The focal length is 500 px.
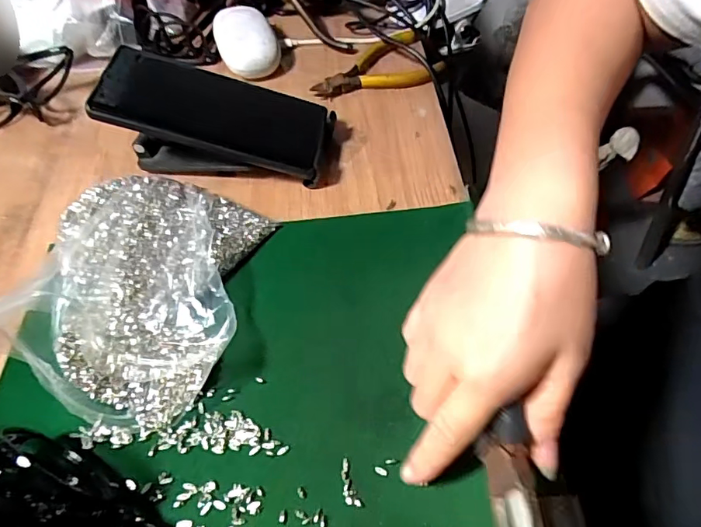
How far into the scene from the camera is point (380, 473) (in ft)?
0.856

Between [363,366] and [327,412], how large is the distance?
0.034 meters

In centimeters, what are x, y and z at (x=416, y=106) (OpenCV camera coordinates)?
(5.8, -13.7, 44.0)

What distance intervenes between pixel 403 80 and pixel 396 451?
32.6 cm

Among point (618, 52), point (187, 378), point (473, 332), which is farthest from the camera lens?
point (187, 378)

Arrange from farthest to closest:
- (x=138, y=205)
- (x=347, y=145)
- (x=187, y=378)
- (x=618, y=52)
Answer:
(x=347, y=145)
(x=138, y=205)
(x=187, y=378)
(x=618, y=52)

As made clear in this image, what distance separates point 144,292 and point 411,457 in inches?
7.51

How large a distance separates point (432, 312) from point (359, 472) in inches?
3.78

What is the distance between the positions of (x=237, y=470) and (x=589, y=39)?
0.284 metres

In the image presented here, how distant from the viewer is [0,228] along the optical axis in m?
0.388

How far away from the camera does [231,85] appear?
399 mm

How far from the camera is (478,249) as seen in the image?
222 mm

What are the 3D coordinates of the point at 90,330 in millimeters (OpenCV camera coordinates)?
(-160, 41, 310)

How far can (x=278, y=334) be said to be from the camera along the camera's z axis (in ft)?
1.041

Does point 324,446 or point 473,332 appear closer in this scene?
point 473,332

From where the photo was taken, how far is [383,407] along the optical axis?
0.281 metres

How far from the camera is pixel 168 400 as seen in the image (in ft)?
0.952

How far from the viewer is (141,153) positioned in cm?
40.8

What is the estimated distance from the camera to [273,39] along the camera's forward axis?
18.77 inches

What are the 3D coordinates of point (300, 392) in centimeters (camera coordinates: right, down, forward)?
(-2.9, 7.5, 29.1)

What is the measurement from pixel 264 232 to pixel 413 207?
0.361 feet

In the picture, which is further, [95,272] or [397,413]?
[95,272]
